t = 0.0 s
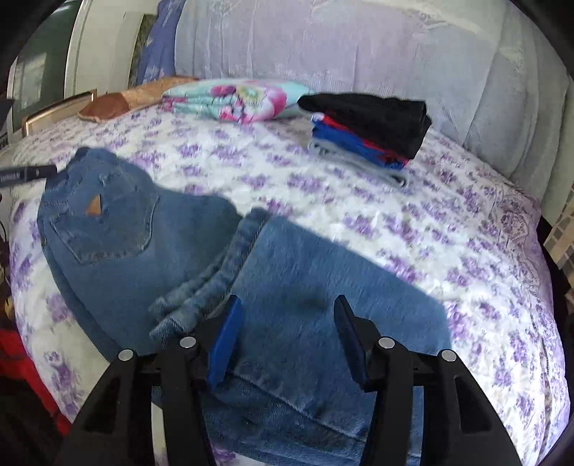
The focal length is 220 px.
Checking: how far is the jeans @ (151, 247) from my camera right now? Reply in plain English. Somewhere near 15.0 cm.
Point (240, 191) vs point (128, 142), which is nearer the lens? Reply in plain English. Point (240, 191) is the nearer one.
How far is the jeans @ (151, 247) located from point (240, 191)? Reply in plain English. Somewhere around 15.5 cm.
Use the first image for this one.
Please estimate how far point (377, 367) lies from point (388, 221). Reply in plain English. It's about 27.5 cm.
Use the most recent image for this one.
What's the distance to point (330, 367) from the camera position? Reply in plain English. The depth is 10.3 cm.
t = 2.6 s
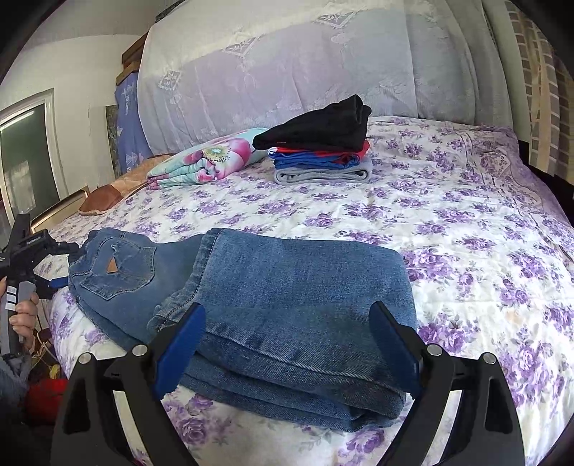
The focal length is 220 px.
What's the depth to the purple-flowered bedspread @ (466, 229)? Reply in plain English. The camera is 24.1 cm from the purple-flowered bedspread @ (466, 229).
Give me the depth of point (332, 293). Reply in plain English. Somewhere near 14.9 cm.
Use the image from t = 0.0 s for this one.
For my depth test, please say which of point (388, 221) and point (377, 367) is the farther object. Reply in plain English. Point (388, 221) is further away.
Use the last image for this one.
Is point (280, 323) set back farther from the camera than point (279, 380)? yes
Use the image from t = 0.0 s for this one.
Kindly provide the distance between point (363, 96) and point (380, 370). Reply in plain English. My estimate is 54.8 cm.
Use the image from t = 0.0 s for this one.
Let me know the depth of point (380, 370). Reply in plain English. Point (380, 370) sits about 6.3 cm away.
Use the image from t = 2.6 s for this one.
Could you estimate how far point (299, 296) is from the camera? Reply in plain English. About 15.3 cm from the camera.
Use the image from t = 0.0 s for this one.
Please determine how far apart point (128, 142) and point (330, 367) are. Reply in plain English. Straight line: 49.5 cm.
